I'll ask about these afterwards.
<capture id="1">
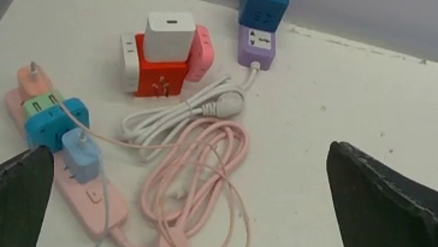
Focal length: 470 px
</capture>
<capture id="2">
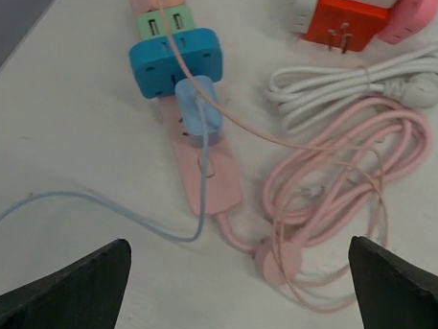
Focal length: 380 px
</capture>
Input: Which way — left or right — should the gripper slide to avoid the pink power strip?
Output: left
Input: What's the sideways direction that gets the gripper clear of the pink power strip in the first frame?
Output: right
